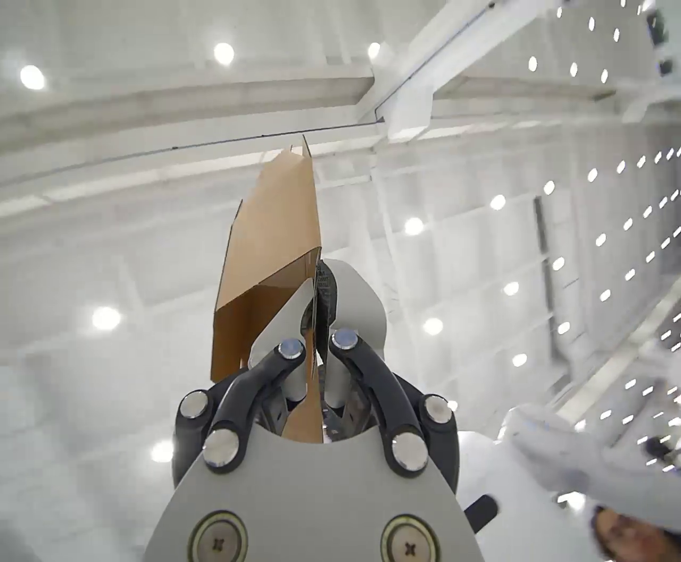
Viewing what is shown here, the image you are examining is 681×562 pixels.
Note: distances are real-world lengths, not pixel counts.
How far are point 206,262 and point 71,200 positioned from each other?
5.704ft

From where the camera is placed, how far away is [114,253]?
312.1cm

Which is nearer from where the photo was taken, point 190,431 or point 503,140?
point 190,431

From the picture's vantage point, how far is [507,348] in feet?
14.17

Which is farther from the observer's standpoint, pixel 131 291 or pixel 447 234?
pixel 447 234

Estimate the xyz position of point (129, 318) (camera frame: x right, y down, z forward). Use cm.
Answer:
(-258.5, 63.5, 324.1)

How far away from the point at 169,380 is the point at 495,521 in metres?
4.16

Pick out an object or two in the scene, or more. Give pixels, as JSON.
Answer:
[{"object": "board", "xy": [272, 229]}]

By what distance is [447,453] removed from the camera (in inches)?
2.37

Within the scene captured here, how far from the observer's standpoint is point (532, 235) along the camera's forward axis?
13.876 feet

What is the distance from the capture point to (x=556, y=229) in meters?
4.25

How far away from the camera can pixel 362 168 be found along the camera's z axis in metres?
3.55

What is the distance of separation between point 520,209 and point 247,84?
4.46 meters

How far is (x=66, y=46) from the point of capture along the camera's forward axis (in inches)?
84.06

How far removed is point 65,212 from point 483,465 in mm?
4405

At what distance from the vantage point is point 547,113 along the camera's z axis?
369.1 cm

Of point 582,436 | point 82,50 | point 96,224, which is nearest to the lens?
point 582,436

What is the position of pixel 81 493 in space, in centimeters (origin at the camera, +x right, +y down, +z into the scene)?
(-367.8, 335.6, 335.7)
